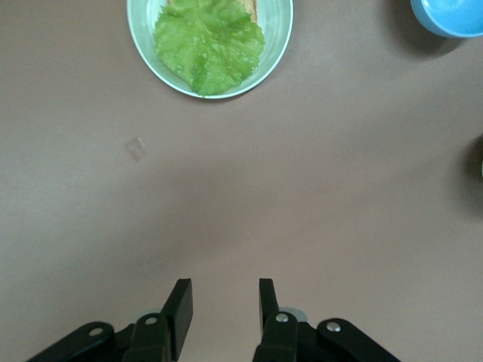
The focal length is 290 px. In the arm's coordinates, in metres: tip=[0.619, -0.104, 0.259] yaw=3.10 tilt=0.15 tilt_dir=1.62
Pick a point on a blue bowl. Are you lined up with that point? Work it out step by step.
Blue bowl: at (448, 18)
Going straight down, the gripper lands at: (233, 183)
Error right in the picture ~ 0.277 m
Error up in the picture ~ 0.211 m
Picture right, in the arm's axes = (cos(yaw), sin(yaw)) = (cos(3.10), sin(3.10)) = (-0.999, 0.042)
Picture up, in the arm's axes = (-sin(yaw), cos(yaw)) = (-0.042, -0.999)
Move = error right * picture right + error up * picture up = 0.277 * (-0.999, 0.042) + 0.211 * (-0.042, -0.999) = (-0.286, -0.199) m
Target = tip + move = (0.619, -0.104) + (-0.286, -0.199) = (0.333, -0.303) m
Length of the move = sqrt((-0.286)**2 + (-0.199)**2) = 0.348 m
Lined up (within 0.02 m)? 0.348 >= 0.02, so no
